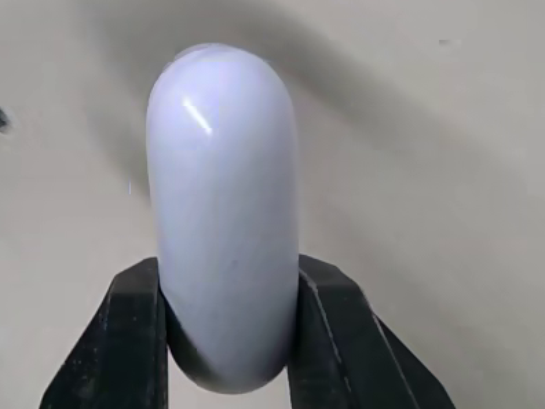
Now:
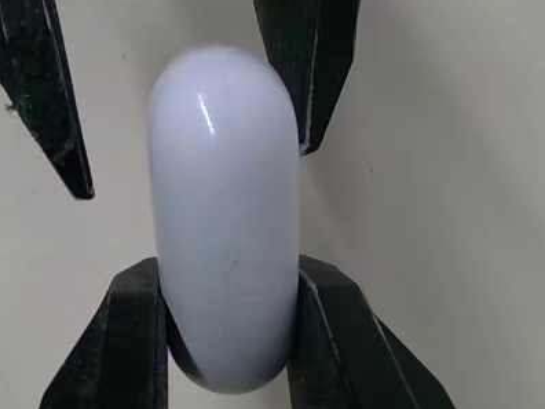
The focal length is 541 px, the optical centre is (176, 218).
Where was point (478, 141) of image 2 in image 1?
[388, 145]
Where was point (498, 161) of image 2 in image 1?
[410, 155]
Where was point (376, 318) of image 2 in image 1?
on the gripper
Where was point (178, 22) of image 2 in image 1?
[132, 130]
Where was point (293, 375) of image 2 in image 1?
on the gripper
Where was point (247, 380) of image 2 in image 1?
on the gripper
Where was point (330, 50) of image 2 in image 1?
moved
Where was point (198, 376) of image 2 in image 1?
on the gripper
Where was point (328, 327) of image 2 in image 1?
on the gripper
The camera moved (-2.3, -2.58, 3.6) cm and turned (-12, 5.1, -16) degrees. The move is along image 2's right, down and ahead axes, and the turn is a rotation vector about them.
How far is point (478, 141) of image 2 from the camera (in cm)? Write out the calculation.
Same point in image 1: (388, 145)
Lens distortion: small
With the camera's turn undone = (388, 145) rotated by (12, -5.1, 16) degrees = (369, 87)
Parallax in x = 369 − 478 = -109 px
Pixels from centre = 369 − 176 = 193 px
Depth = (focal length × move right − pixels from centre × move ahead) ÷ parallax = (541 × (-2.3) − 193 × 3.6) ÷ (-109) = (-1244.3 − 694.8) ÷ (-109) = -1939.1 ÷ (-109) = 17.8 cm
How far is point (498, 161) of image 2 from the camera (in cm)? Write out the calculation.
Same point in image 1: (410, 155)
Lens distortion: small
With the camera's turn undone = (410, 155) rotated by (12, -5.1, 16) degrees = (386, 103)
Parallax in x = 386 − 498 = -112 px
Pixels from centre = 386 − 176 = 210 px
Depth = (focal length × move right − pixels from centre × move ahead) ÷ parallax = (541 × (-2.3) − 210 × 3.6) ÷ (-112) = (-1244.3 − 756) ÷ (-112) = -2000.3 ÷ (-112) = 17.9 cm
